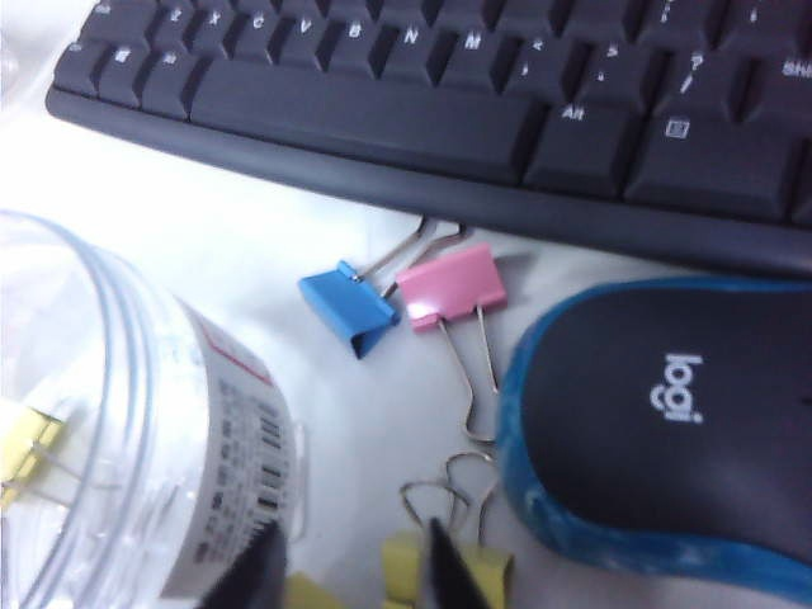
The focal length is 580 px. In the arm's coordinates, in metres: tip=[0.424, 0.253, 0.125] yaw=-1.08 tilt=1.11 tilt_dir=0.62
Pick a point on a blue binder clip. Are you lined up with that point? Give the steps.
Blue binder clip: at (343, 294)
Where the gripper would land if lowered vertically: (409, 554)
Gap right in the picture ~ -0.019 m
Gap up in the picture ~ 0.064 m
Picture right, in the arm's axes = (cos(yaw), sin(yaw)) = (cos(-1.08), sin(-1.08)) = (0.471, -0.882)
Picture up, in the arm's axes = (-sin(yaw), cos(yaw)) = (0.882, 0.471)
Move = gap right * picture right + gap up * picture up = -0.019 * (0.471, -0.882) + 0.064 * (0.882, 0.471) = (0.047, 0.047) m
New position = tip + move = (0.424, 0.253) + (0.047, 0.047) = (0.471, 0.300) m
Distance to move = sqrt(0.047**2 + 0.047**2) = 0.066 m
Lined up (within 0.02 m)? 0.066 >= 0.02, so no
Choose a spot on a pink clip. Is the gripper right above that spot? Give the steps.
Pink clip: at (447, 288)
Where the gripper would land if lowered vertically: (409, 554)
Gap right in the picture ~ 0.009 m
Gap up in the picture ~ 0.062 m
Picture right, in the arm's axes = (cos(yaw), sin(yaw)) = (cos(-1.08), sin(-1.08)) = (0.471, -0.882)
Picture up, in the arm's axes = (-sin(yaw), cos(yaw)) = (0.882, 0.471)
Move = gap right * picture right + gap up * picture up = 0.009 * (0.471, -0.882) + 0.062 * (0.882, 0.471) = (0.059, 0.021) m
New position = tip + move = (0.424, 0.253) + (0.059, 0.021) = (0.483, 0.274) m
Distance to move = sqrt(0.059**2 + 0.021**2) = 0.063 m
Lined up (within 0.02 m)? 0.063 >= 0.02, so no
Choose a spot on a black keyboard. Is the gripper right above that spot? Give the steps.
Black keyboard: at (622, 126)
Where the gripper would land if lowered vertically: (409, 554)
Gap right in the picture ~ 0.057 m
Gap up in the picture ~ 0.089 m
Picture right, in the arm's axes = (cos(yaw), sin(yaw)) = (cos(-1.08), sin(-1.08)) = (0.471, -0.882)
Picture up, in the arm's axes = (-sin(yaw), cos(yaw)) = (0.882, 0.471)
Move = gap right * picture right + gap up * picture up = 0.057 * (0.471, -0.882) + 0.089 * (0.882, 0.471) = (0.105, -0.008) m
New position = tip + move = (0.424, 0.253) + (0.105, -0.008) = (0.529, 0.245) m
Distance to move = sqrt(0.105**2 + (-0.008)**2) = 0.105 m
Lined up (within 0.02 m)? 0.105 >= 0.02, so no
